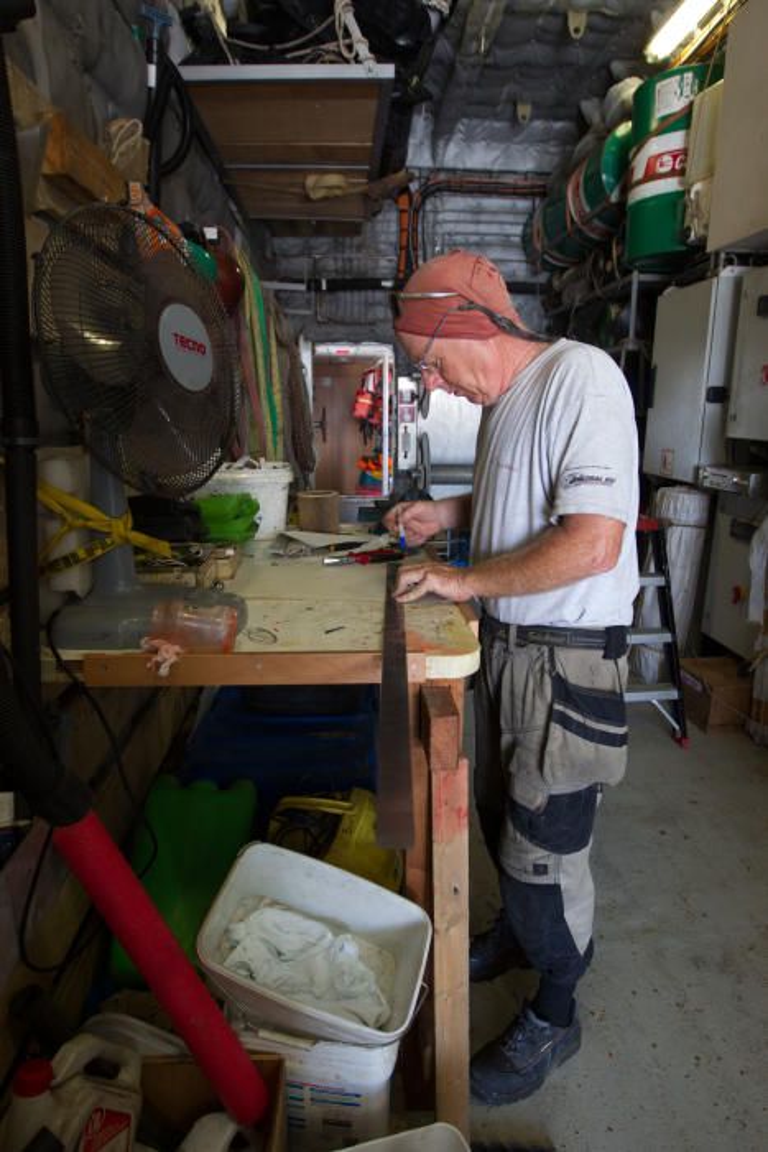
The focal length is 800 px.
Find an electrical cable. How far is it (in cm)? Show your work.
Location: (109, 736)
Endpoints: (50, 617), (155, 858)
Apparent size = sqrt((155 - 50)**2 + (858 - 617)**2) = 263 px
Actual size ~ 54.4 cm
Distance from the camera = focal length * actual size / apparent size = 800 * 54.4 / 263 = 165.5 cm
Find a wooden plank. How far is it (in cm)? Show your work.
Location: (451, 904)
Endpoints: (441, 687), (467, 1138)
Apparent size = sqrt((467 - 441)**2 + (1138 - 687)**2) = 452 px
Actual size ~ 86.8 cm
Distance from the camera = focal length * actual size / apparent size = 800 * 86.8 / 452 = 153.6 cm
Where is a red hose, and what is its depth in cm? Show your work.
Location: (161, 966)
Endpoints: (73, 825), (260, 1118)
Apparent size = sqrt((260 - 73)**2 + (1118 - 825)**2) = 348 px
Actual size ~ 55.1 cm
Distance from the camera = focal length * actual size / apparent size = 800 * 55.1 / 348 = 126.7 cm
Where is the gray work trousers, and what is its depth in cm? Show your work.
Location: (546, 785)
Endpoints: (543, 647), (550, 980)
Apparent size = sqrt((550 - 543)**2 + (980 - 647)**2) = 333 px
Actual size ~ 74.0 cm
Distance from the camera = focal length * actual size / apparent size = 800 * 74.0 / 333 = 177.8 cm
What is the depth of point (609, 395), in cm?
161.5
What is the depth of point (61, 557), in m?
1.540
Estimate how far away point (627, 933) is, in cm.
247.1
